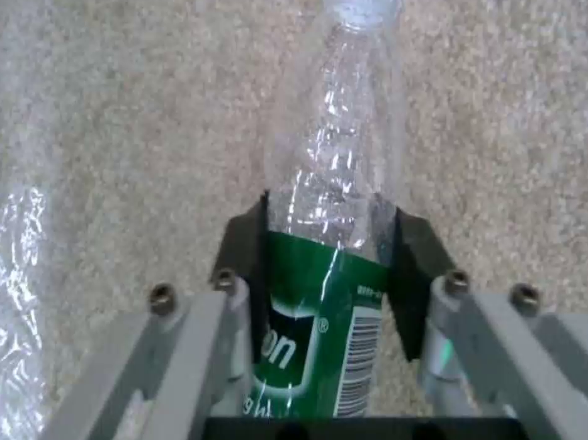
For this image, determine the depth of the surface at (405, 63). 5.6 in.
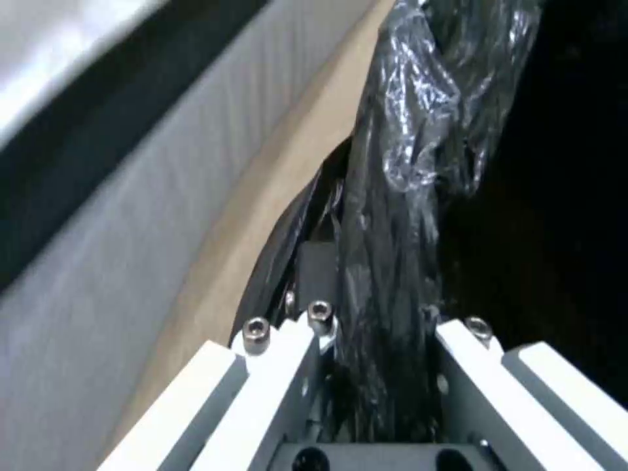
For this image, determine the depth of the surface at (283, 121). 25.4 in.
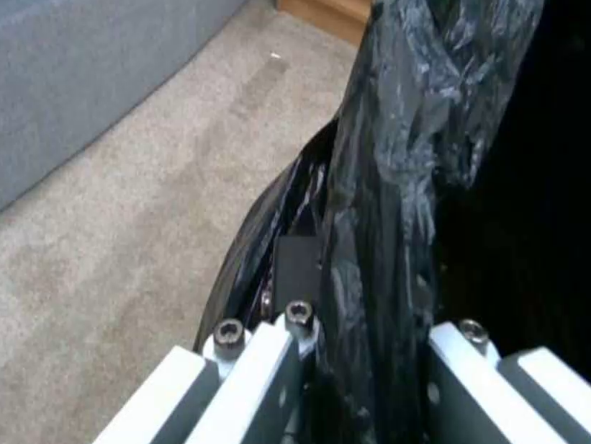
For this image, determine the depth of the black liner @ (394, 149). 3.4 in.
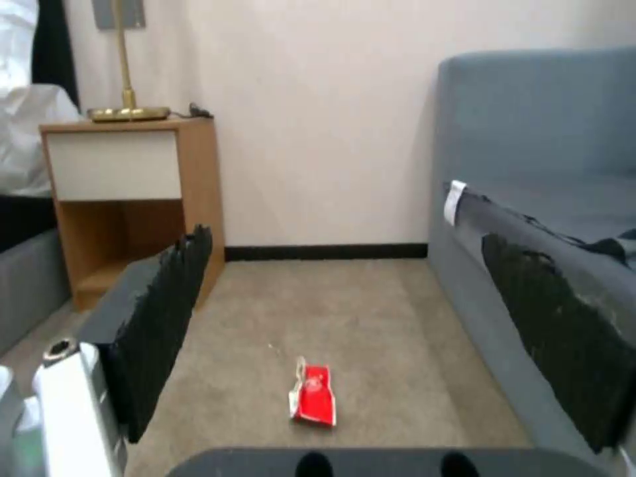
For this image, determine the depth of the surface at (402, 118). 47.1 in.
